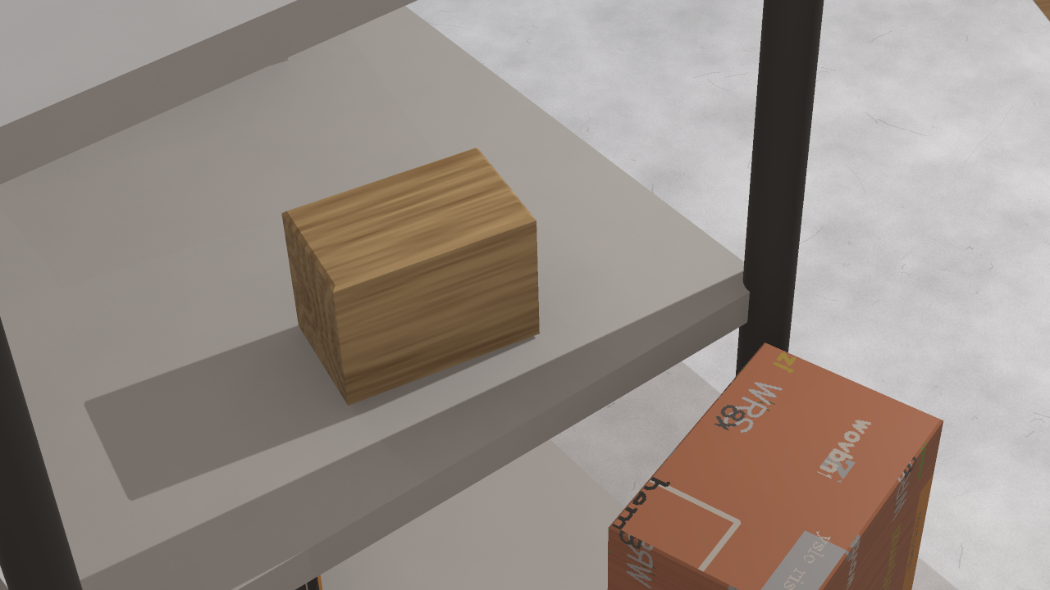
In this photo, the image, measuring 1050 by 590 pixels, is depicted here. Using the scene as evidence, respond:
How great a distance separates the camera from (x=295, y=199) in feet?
2.11

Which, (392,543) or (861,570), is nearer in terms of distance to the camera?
(861,570)

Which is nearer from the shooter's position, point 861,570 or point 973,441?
point 861,570

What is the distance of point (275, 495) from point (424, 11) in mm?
570

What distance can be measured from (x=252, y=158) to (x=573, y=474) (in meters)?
0.21

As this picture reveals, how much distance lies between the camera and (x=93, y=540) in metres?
0.53

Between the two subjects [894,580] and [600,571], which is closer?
[894,580]

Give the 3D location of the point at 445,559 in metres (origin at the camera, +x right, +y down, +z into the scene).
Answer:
(-0.032, 0.108, 0.752)

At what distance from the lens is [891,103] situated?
99.2cm

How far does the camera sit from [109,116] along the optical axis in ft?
1.31

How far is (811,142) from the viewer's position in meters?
0.97

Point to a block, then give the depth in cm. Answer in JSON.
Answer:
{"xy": [413, 274], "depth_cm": 54.6}

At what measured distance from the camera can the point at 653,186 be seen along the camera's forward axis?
3.102ft

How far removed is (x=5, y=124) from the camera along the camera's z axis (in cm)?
38.4

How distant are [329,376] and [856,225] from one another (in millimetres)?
413

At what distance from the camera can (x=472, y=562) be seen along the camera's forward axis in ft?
2.46

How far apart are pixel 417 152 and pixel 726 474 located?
0.18 metres

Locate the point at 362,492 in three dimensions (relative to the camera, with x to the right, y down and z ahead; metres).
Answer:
(-0.048, 0.058, 0.543)
